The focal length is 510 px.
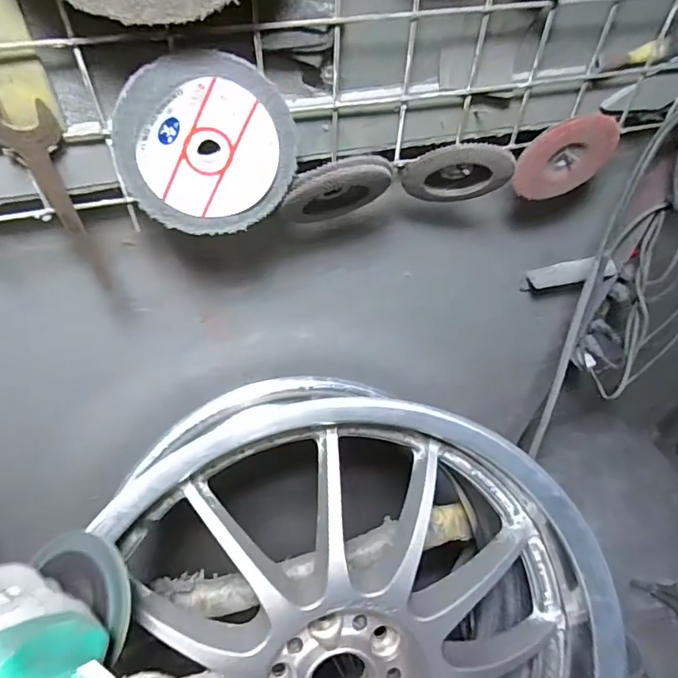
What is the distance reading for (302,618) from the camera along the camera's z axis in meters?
0.386

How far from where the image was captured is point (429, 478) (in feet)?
1.416

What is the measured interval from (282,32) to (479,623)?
594 mm

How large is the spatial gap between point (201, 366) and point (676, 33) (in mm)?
561

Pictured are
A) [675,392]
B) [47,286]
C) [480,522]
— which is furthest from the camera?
[675,392]

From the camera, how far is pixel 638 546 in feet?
3.103

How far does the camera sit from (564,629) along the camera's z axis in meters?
0.470

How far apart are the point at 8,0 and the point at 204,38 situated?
10.4 cm

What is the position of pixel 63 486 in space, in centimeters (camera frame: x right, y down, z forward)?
(-37.4, 20.0, 69.7)

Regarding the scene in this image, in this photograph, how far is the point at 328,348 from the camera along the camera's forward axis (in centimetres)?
66.9

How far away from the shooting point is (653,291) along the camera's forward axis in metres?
0.644

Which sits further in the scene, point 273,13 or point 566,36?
point 566,36

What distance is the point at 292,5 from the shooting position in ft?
1.045

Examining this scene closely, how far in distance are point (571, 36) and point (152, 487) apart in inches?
17.98

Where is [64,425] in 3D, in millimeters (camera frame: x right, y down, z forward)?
(-348, 110, 650)

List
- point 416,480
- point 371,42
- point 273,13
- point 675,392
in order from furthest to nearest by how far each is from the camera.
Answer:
point 675,392 → point 416,480 → point 371,42 → point 273,13

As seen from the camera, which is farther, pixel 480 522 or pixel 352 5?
pixel 480 522

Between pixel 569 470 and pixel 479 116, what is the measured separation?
2.697ft

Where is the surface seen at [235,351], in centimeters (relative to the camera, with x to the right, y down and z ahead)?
(-12.6, 1.5, 62.8)

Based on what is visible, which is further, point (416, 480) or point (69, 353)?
point (69, 353)

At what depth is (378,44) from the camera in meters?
0.363

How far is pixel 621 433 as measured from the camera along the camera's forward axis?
1.038m

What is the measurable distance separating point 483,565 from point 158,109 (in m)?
0.436
